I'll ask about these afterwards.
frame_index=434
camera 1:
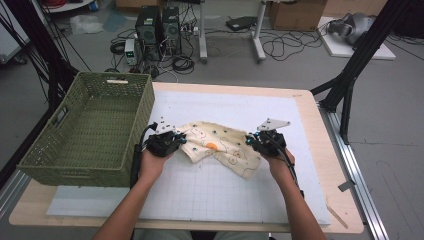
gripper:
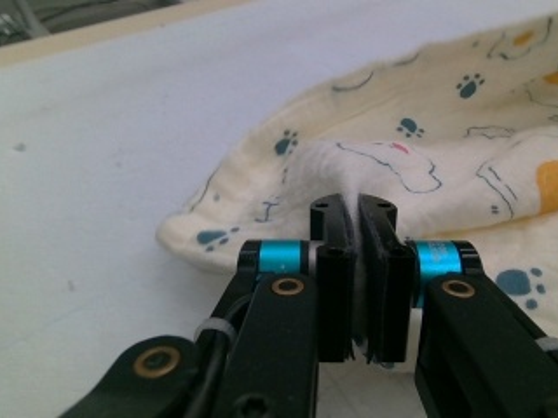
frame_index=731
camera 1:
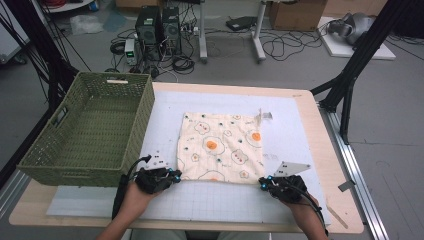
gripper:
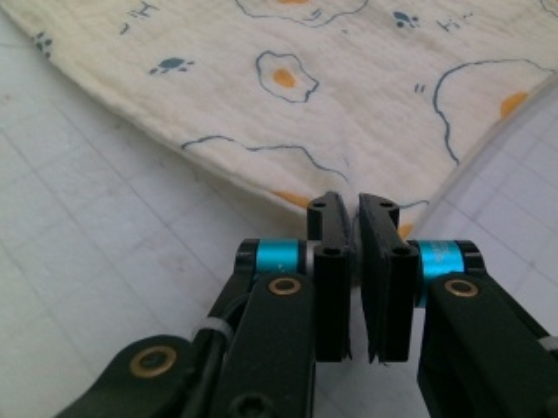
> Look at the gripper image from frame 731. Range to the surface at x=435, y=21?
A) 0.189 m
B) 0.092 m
A)
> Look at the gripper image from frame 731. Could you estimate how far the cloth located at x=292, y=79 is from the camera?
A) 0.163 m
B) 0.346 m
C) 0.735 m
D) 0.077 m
A)
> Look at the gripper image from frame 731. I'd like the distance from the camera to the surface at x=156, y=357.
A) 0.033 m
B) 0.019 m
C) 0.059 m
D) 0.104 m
C)
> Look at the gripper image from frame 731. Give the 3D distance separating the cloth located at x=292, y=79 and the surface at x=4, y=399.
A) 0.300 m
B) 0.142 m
B)
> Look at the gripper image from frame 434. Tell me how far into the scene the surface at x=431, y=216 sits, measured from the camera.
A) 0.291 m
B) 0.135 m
B)
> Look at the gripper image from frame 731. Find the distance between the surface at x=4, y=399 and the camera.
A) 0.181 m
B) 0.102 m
B)
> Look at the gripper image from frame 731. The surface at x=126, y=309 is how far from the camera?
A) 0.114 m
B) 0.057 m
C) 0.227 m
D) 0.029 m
A)
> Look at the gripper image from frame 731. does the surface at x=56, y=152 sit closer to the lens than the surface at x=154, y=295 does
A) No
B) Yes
A)
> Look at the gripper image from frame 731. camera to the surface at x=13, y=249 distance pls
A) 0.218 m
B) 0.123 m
B)
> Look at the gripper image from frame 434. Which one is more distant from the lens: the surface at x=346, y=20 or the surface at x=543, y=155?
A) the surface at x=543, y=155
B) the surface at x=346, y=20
B)
